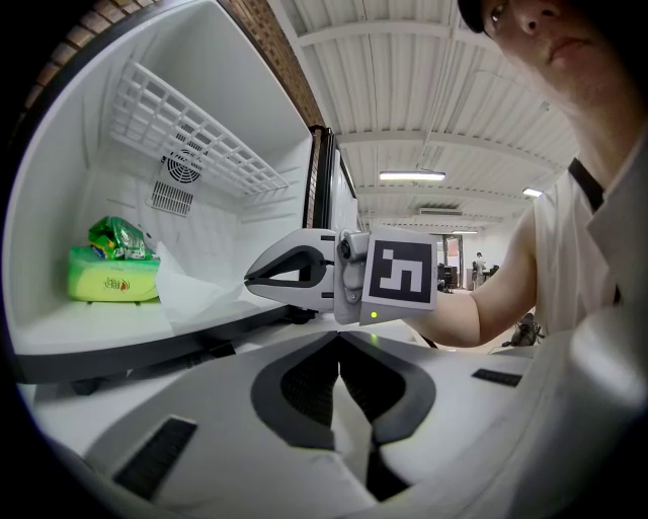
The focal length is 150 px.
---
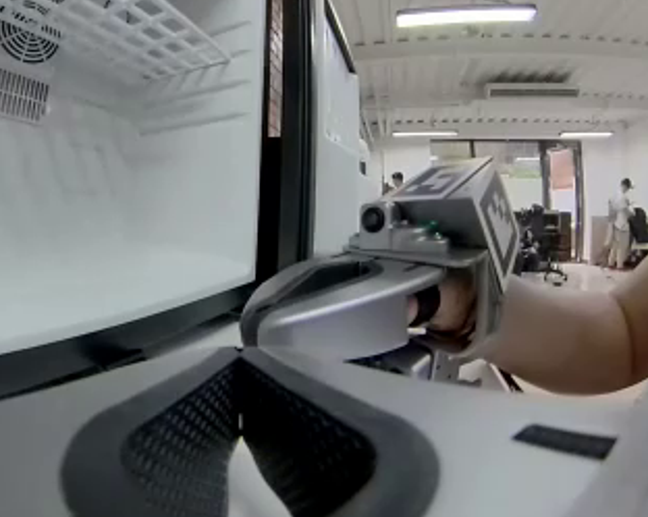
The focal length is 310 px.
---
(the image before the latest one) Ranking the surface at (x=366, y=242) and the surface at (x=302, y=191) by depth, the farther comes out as the surface at (x=302, y=191).
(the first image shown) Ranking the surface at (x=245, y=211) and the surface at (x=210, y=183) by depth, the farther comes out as the surface at (x=245, y=211).
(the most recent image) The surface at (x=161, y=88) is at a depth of 13.3 in.
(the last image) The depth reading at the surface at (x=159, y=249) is 14.6 in.
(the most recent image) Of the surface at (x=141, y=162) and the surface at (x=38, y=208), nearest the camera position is the surface at (x=38, y=208).
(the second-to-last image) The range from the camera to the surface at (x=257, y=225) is 13.0 in.
